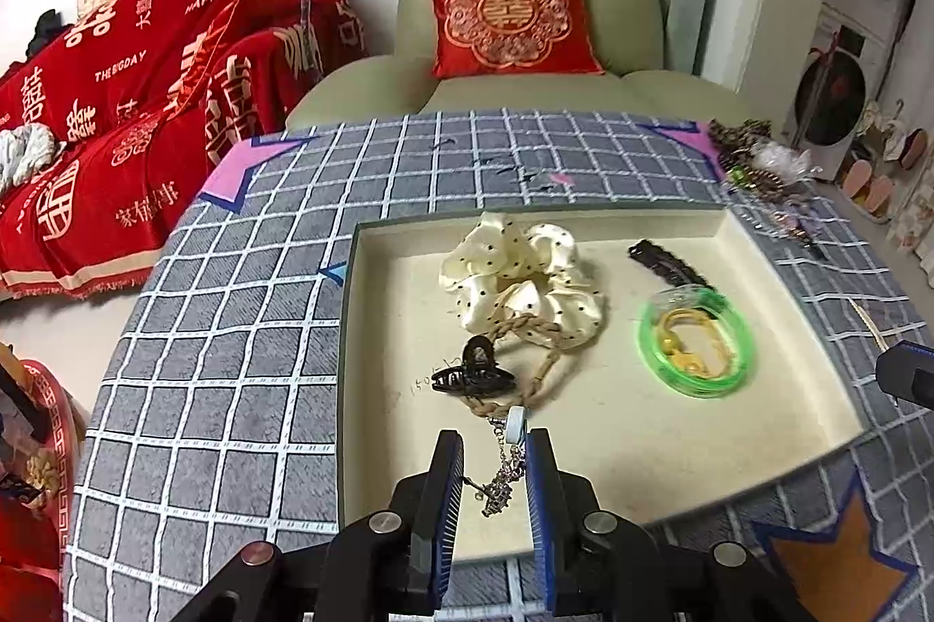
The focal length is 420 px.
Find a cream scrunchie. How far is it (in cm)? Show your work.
Pixel: (507, 272)
Opposite edges: (441, 266), (597, 290)
Apparent size = sqrt((597 - 441)^2 + (290 - 266)^2) = 158 px
Actual size: about 9.6 cm
Distance from the camera = focal length * actual size / apparent size = 420 * 9.6 / 158 = 25.5 cm
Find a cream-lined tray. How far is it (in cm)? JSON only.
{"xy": [658, 453], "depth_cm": 20.5}
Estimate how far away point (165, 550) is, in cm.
15.6
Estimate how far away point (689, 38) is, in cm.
98.2
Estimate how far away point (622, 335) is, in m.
0.25
